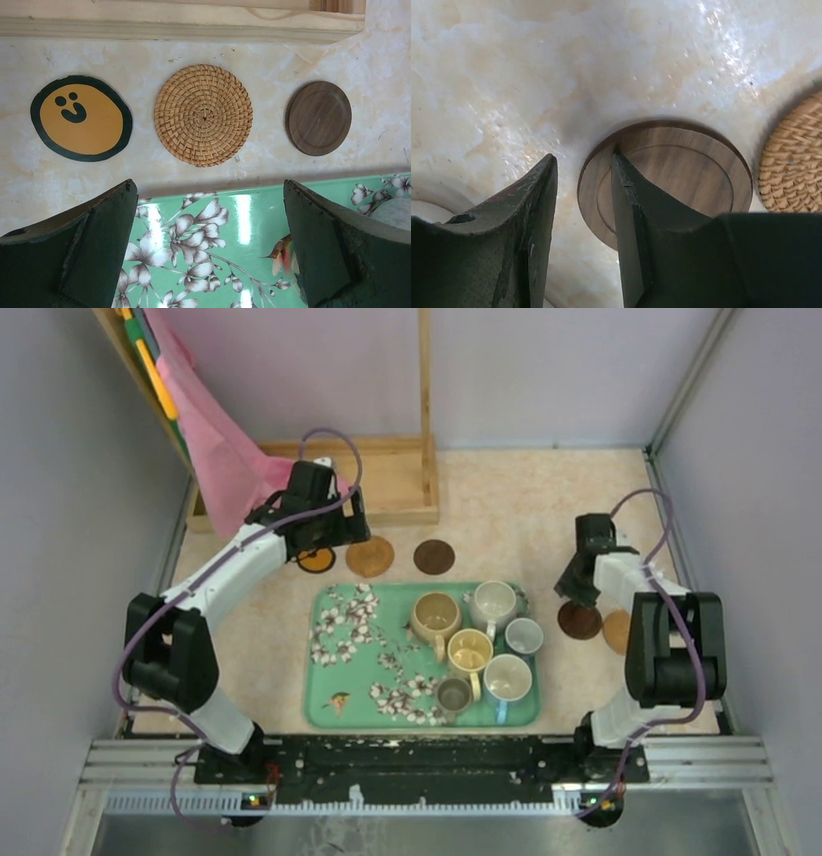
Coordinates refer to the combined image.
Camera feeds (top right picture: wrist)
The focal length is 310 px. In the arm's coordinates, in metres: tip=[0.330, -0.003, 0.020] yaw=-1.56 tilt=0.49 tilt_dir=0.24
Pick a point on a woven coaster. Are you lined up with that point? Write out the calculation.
Woven coaster: pixel (805, 152)
Where the gripper would land: (586, 156)
Gap right in the picture ≈ 0.101 m
Gap up in the picture ≈ 0.012 m
Picture right, in the arm's axes = (cos(yaw), sin(yaw)) = (cos(-1.56), sin(-1.56)) = (0.011, -1.000)
Picture up, in the arm's axes = (-sin(yaw), cos(yaw)) = (1.000, 0.011)
Move = gap right · picture right + gap up · picture up = 0.101 · (0.011, -1.000) + 0.012 · (1.000, 0.011) = (0.013, -0.101) m
Target = tip + move = (0.330, -0.003) + (0.013, -0.101) = (0.343, -0.104) m
Distance to move = √(0.013² + (-0.101)²) = 0.102 m
Lined up (within 0.02 m)? 0.102 ≥ 0.02, so no
